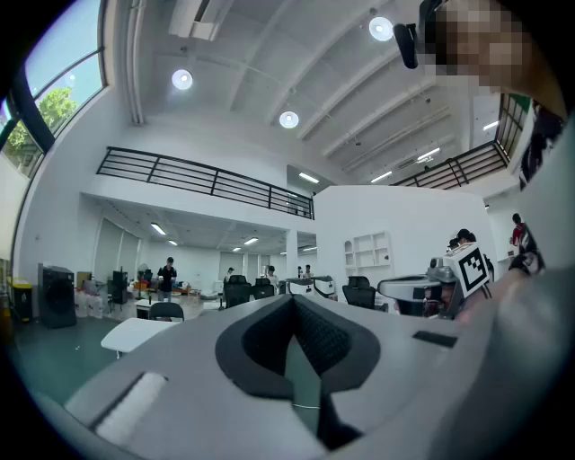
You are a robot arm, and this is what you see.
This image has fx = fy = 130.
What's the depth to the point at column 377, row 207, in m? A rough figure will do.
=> 2.8 meters.
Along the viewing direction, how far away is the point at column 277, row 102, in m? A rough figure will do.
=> 3.8 meters.
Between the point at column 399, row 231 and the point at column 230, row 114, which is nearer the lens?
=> The point at column 399, row 231.
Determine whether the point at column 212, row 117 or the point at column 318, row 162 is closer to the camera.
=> The point at column 212, row 117.
